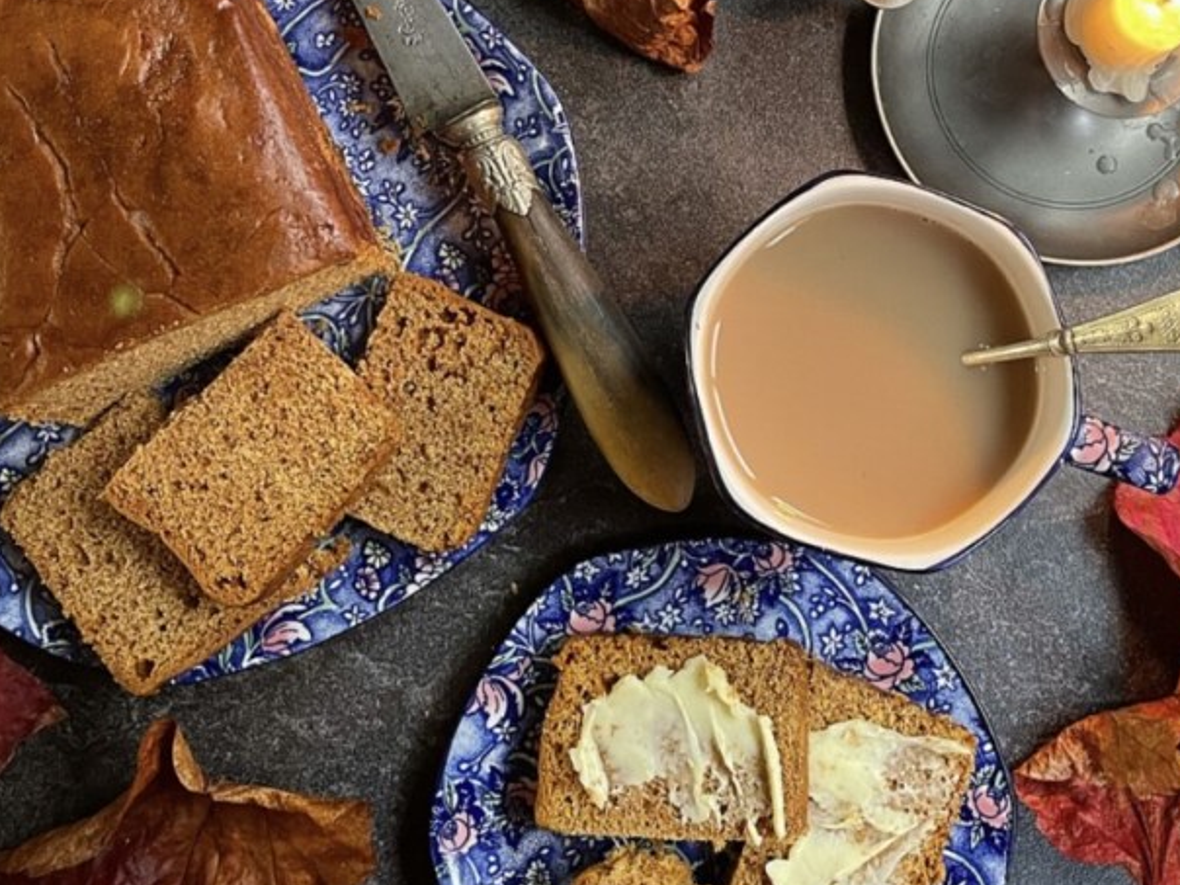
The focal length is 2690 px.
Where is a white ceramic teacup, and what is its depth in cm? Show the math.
Position in the image: (823, 401)
Endpoints: (692, 309), (1167, 489)
Apparent span = √((1167 − 692)² + (489 − 309)²) = 508 px
Actual span ≈ 12.3 cm
Depth = focal length × actual span / apparent span = 2690 × 12.3 / 508 = 65.1 cm
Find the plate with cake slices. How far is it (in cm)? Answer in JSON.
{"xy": [721, 835], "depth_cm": 67.8}
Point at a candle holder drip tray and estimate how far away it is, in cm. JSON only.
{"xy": [1016, 102], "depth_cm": 71.5}
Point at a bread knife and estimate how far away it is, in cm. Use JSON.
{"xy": [467, 131], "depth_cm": 66.9}
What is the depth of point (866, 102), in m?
0.720
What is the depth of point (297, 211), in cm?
64.8
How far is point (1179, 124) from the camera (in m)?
0.716
